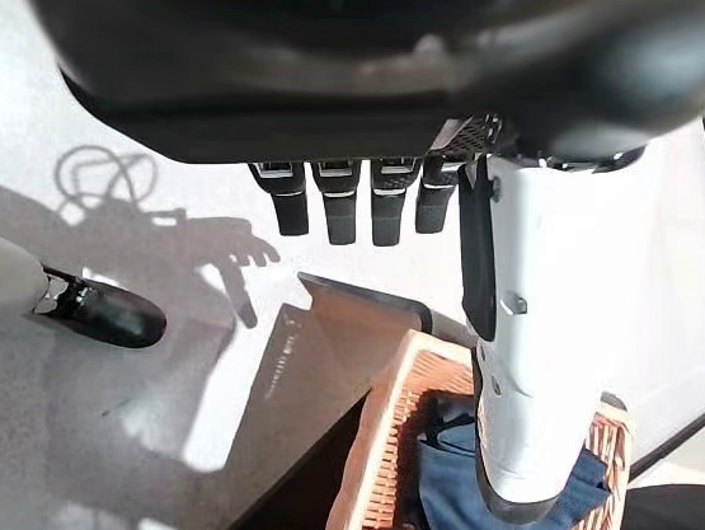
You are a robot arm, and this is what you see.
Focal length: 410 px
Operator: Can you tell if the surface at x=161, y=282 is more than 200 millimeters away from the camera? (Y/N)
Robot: Y
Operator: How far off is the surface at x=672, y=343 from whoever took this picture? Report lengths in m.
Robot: Depth: 0.886 meters.
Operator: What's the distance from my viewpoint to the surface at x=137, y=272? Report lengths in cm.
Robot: It's 45.0 centimeters away.
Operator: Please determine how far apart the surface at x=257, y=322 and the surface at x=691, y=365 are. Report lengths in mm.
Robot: Around 987 millimeters.
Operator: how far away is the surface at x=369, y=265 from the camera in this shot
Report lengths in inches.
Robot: Close to 22.9 inches.
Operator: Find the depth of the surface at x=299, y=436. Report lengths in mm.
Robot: The surface at x=299, y=436 sits about 510 millimeters away.
